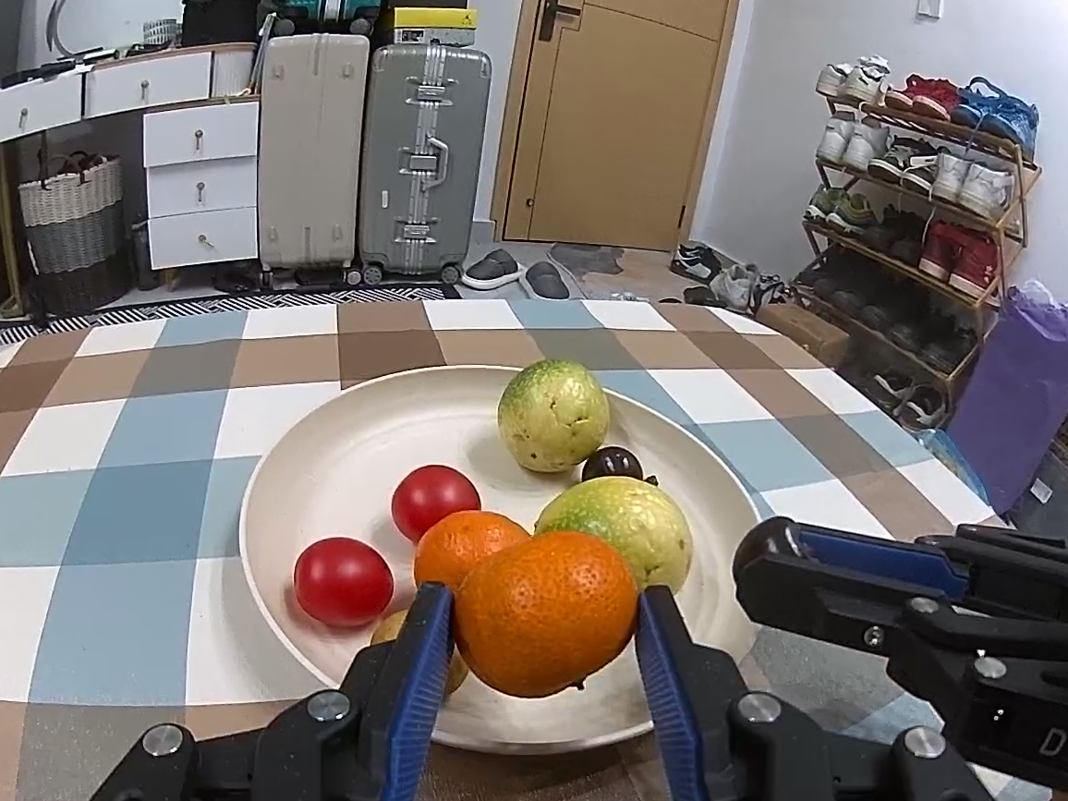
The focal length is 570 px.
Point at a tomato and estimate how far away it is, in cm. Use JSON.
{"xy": [341, 578], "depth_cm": 19.2}
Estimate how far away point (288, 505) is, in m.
0.233
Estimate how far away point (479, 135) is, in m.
1.544
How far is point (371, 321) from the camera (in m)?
0.421
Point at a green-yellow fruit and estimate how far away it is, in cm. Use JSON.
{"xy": [624, 511], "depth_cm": 20.6}
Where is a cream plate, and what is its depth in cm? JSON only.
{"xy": [331, 474], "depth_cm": 26.0}
